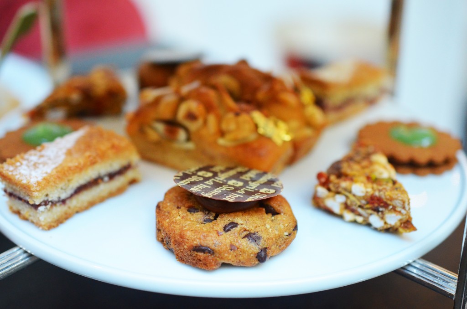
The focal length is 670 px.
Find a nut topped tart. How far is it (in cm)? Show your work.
Location: (225, 119)
Opposite edges: (128, 118), (323, 122)
Size in the image = √((323 - 128)² + (122 - 118)²) = 195 px
Physical size ≈ 8.1 cm
Depth = focal length · physical size / size in the image = 670 · 8.1 / 195 = 27.8 cm
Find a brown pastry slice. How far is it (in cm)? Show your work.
Location: (83, 96)
Opposite edges: (27, 113), (122, 86)
Size in the image = √((122 - 27)² + (113 - 86)²) = 99 px
Physical size ≈ 4.8 cm
Depth = focal length · physical size / size in the image = 670 · 4.8 / 99 = 32.5 cm
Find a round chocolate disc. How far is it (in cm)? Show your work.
Location: (229, 187)
Opposite edges: (175, 182), (281, 189)
Size in the image = √((281 - 175)² + (189 - 182)²) = 106 px
Physical size ≈ 3.6 cm
Depth = focal length · physical size / size in the image = 670 · 3.6 / 106 = 22.8 cm
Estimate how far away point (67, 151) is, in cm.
25.2
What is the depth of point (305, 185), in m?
0.27
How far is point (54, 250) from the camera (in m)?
0.22
